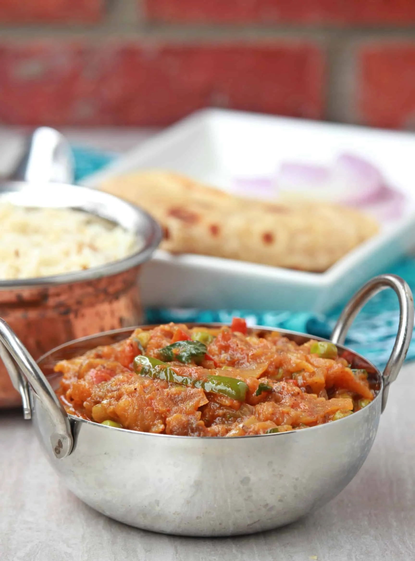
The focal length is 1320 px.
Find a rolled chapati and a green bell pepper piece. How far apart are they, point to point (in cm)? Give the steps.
Rolled chapati: at (245, 222), depth ≈ 72.6 cm
Green bell pepper piece: at (204, 383), depth ≈ 50.9 cm
Offset across the image ≈ 7.5 cm
Depth offset = 72.6 - 50.9 = 21.7 cm
Straight-line distance = √(offset across the image² + depth offset²) = √(7.5² + 21.7²) = 23.0 cm
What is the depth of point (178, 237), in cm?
71.0
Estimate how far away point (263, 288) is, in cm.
68.9
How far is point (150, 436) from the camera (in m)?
0.484
